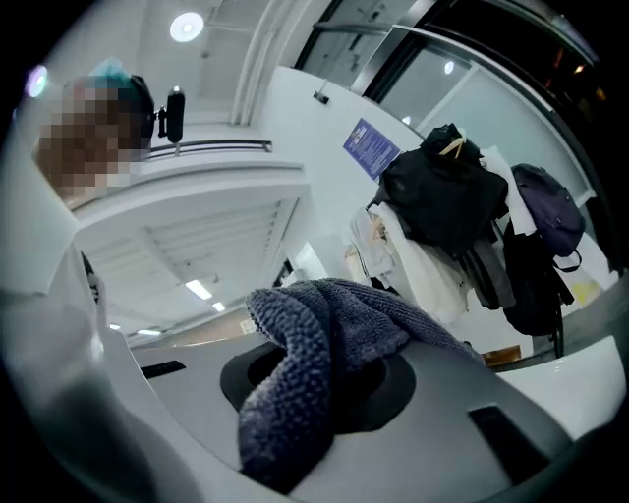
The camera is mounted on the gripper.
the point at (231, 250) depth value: 2.43 meters
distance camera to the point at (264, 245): 2.95 meters
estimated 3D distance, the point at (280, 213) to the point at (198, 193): 1.28 meters
